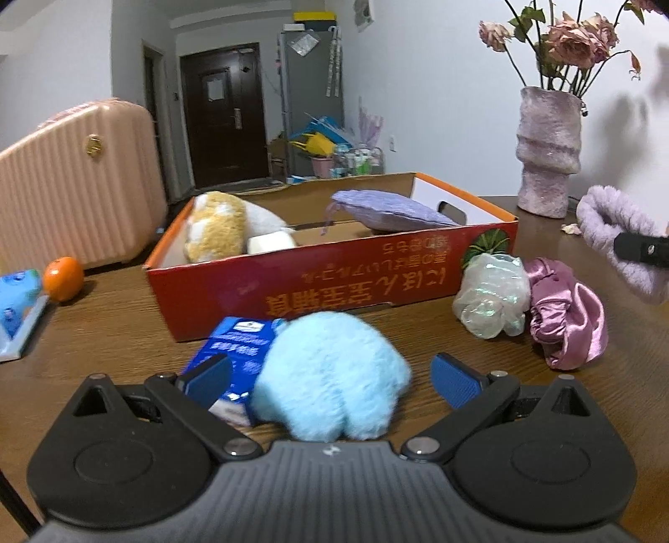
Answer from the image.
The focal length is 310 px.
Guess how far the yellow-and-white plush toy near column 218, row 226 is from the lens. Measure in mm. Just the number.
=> 284
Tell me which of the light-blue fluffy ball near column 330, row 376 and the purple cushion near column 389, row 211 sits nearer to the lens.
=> light-blue fluffy ball
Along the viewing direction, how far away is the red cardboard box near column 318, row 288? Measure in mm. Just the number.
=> 240
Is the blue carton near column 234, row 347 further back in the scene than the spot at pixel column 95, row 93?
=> no
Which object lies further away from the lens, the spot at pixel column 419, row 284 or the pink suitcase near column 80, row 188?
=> pink suitcase near column 80, row 188
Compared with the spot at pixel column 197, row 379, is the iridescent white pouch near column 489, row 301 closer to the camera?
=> no
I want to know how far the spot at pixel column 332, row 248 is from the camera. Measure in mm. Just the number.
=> 224
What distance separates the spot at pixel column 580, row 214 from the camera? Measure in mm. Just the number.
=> 183
